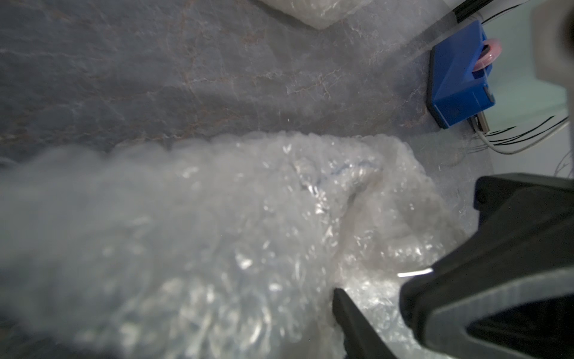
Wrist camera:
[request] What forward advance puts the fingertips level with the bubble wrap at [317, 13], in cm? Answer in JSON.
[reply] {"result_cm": 8.9}
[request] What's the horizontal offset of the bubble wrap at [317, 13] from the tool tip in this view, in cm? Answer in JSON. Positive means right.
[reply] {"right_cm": 2.0}
